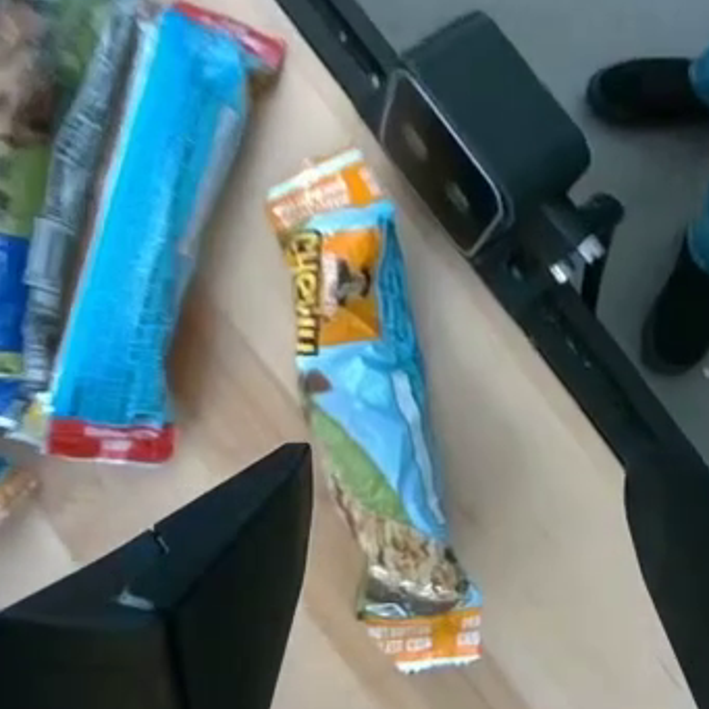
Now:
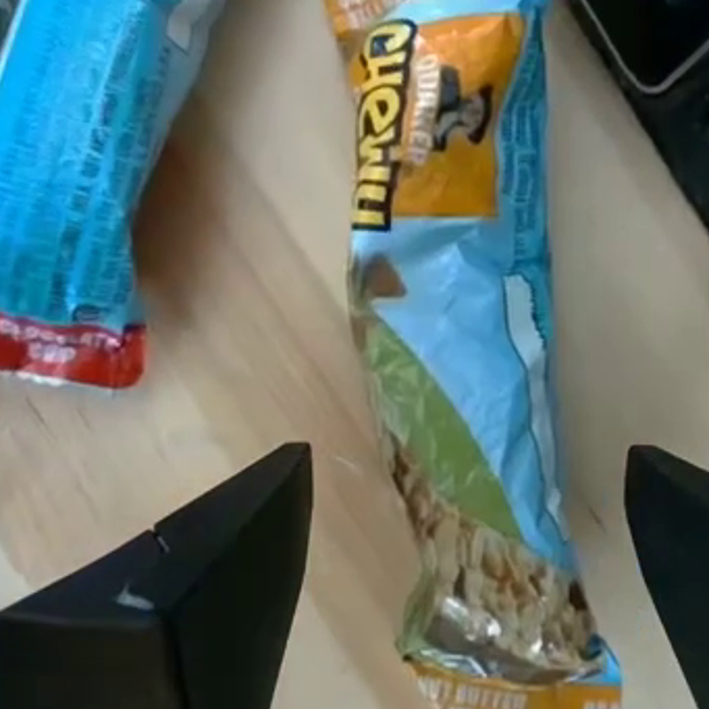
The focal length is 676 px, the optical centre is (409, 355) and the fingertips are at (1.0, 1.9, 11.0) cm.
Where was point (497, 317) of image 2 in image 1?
[390, 396]
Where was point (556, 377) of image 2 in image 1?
[430, 429]
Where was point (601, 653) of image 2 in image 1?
[469, 589]
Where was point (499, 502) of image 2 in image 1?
[398, 504]
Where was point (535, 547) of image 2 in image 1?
[421, 529]
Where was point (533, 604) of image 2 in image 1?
[424, 562]
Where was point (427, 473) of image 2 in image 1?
[354, 492]
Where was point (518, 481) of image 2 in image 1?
[408, 490]
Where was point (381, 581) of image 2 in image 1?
[341, 577]
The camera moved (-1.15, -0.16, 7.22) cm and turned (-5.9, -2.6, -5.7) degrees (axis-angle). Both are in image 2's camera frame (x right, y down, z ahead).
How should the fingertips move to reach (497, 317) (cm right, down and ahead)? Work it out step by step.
In image 1: (390, 396)
Lens distortion: small
Corrected for the turn = (390, 396) rotated by (5.9, 2.6, 5.7) degrees = (420, 326)
Shift in x = 420 - 497 = -77 px
Pixels from centre = 420 - 409 = 11 px
Depth = (focal length · move right - pixels from centre · move ahead) / shift = (676 · (-1.15) - 11 · 7.22) / (-77) = (-777.4 - 79.42) / (-77) = -856.82 / (-77) = 11.1 cm
Right of the camera = (x - centre x) · depth / focal length = (497 - 409) · 11.1 / 676 = 1.4 cm
Down from the camera = (y - centre y) · depth / focal length = (317 - 355) · 11.1 / 676 = -0.6 cm
Offset = (right, down, depth) - fingertips = (1.4, -0.6, 11.1) - (1.0, 1.9, 11.0) = (0.4, -2.5, 0.1) cm
If I closed now, would that point be between the fingertips? no
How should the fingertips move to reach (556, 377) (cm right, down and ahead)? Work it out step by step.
In image 1: (430, 429)
Lens distortion: small
Corrected for the turn = (430, 429) rotated by (5.9, 2.6, 5.7) degrees = (457, 363)
Shift in x = 457 - 556 = -99 px
Pixels from centre = 457 - 409 = 48 px
Depth = (focal length · move right - pixels from centre · move ahead) / shift = (676 · (-1.15) - 48 · 7.22) / (-99) = (-777.4 - 346.56) / (-99) = -1123.96 / (-99) = 11.4 cm
Right of the camera = (x - centre x) · depth / focal length = (556 - 409) · 11.4 / 676 = 2.5 cm
Down from the camera = (y - centre y) · depth / focal length = (377 - 355) · 11.4 / 676 = 0.4 cm
Offset = (right, down, depth) - fingertips = (2.5, 0.4, 11.4) - (1.0, 1.9, 11.0) = (1.5, -1.5, 0.4) cm
If I closed now, would that point be between the fingertips? maybe
